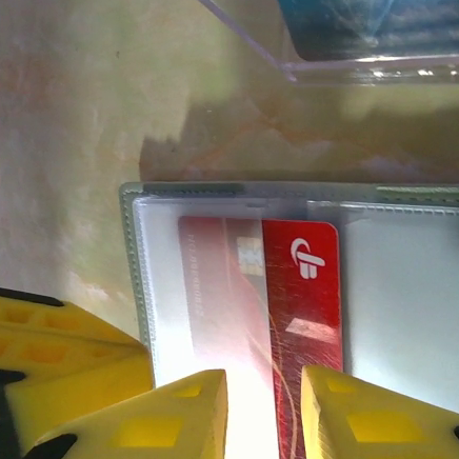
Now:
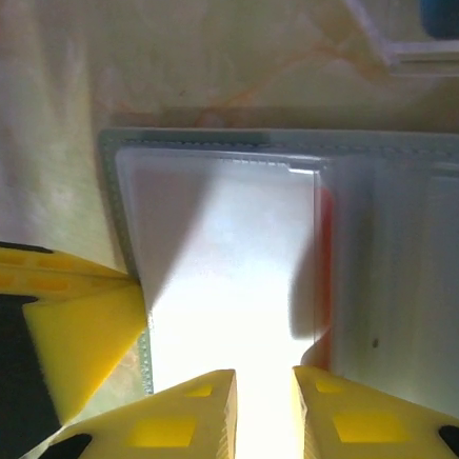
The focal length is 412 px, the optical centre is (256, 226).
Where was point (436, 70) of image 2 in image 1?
[329, 137]
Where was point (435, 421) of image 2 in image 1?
on the gripper
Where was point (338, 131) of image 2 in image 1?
[274, 177]
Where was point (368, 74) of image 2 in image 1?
[290, 139]
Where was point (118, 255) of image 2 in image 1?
[126, 274]
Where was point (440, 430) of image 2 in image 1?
on the gripper
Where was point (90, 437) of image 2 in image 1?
on the gripper
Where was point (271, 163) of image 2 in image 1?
[231, 200]
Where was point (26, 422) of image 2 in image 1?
moved
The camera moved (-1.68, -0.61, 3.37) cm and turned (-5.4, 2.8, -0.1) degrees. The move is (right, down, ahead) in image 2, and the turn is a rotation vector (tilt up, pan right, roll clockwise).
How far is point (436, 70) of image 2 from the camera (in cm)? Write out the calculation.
Match in image 1: (329, 137)
Lens distortion: small
Without the rotation = (329, 137) rotated by (5.4, -2.8, 0.1) degrees = (310, 96)
Disparity in x = 310 − 436 = -126 px
Pixels from centre = 310 − 256 = 54 px
Depth = (focal length × move right − pixels from centre × move ahead) / disparity = (412 × (-1.68) − 54 × 3.37) / (-126) = (-692.16 − 181.98) / (-126) = -874.14 / (-126) = 6.9 cm
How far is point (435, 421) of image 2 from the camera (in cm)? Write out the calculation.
Match in image 1: it moves with the camera, so can't triangulate
Depth ≈ 6.5 cm
